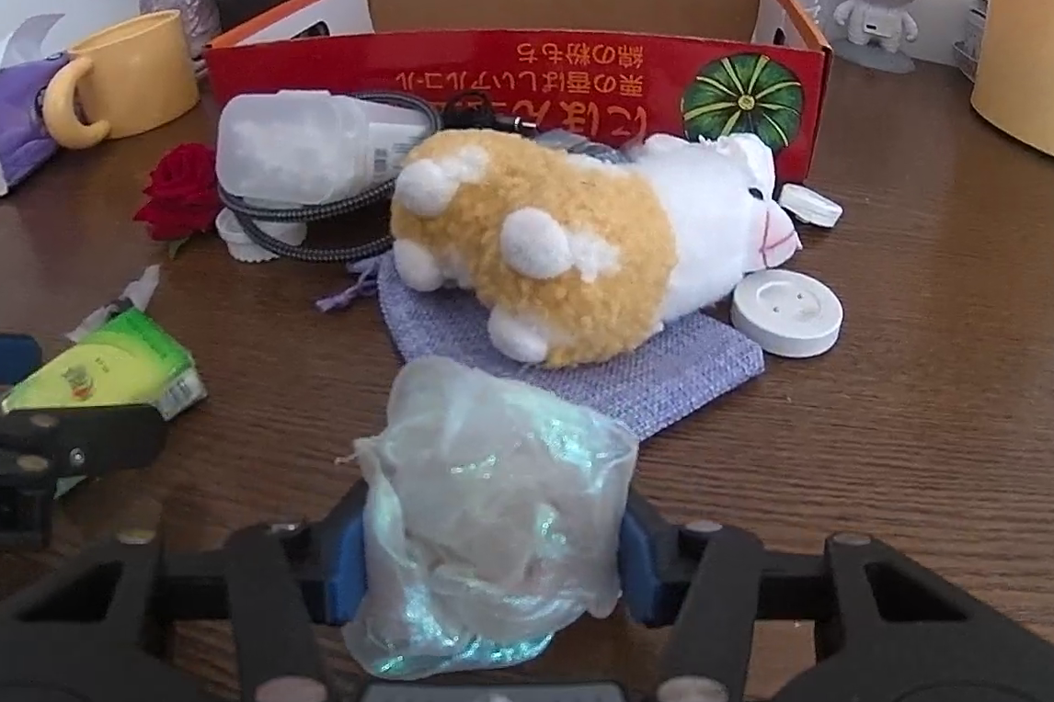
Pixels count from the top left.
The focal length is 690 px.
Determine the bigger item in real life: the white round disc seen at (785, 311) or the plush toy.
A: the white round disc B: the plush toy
B

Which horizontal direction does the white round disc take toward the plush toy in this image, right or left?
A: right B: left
B

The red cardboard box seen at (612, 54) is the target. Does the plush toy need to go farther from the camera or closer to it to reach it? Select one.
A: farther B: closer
A

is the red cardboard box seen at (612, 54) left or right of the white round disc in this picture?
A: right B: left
B

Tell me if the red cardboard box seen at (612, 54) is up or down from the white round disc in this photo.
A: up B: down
A

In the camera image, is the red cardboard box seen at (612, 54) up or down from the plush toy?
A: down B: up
B

